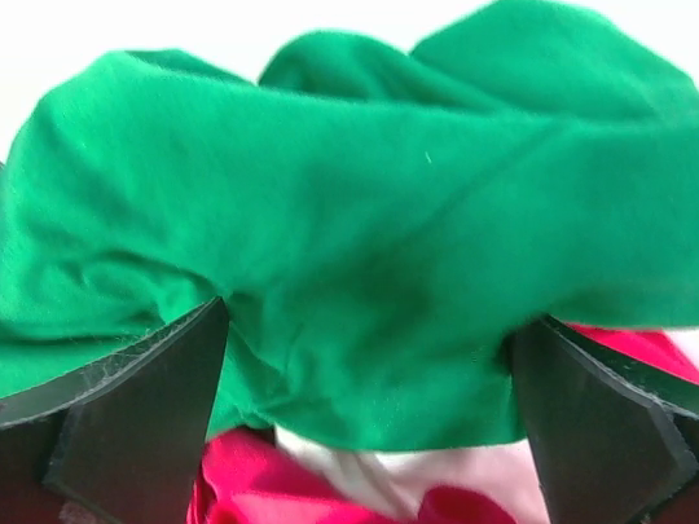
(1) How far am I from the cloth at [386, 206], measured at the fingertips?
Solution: About 1.7 inches.
